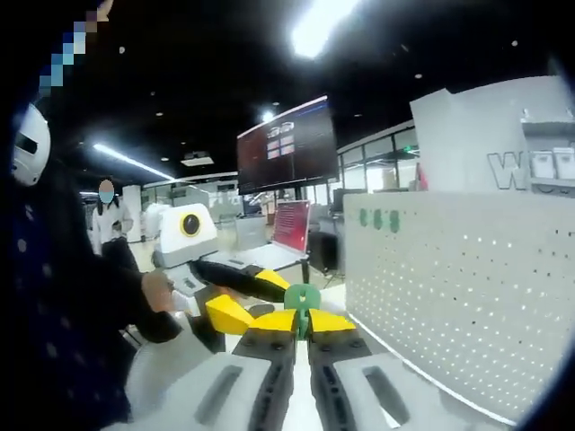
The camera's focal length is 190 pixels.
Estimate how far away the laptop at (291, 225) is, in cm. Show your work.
Real size ~ 22.8 cm
Edge pixels: (289, 247), (294, 200)
Apparent size = sqrt((294 - 289)**2 + (247 - 200)**2) = 47 px
Distance = focal length * real size / apparent size = 190 * 22.8 / 47 = 92.2 cm
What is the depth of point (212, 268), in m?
0.184
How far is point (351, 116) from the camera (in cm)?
314.9
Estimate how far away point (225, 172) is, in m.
4.973
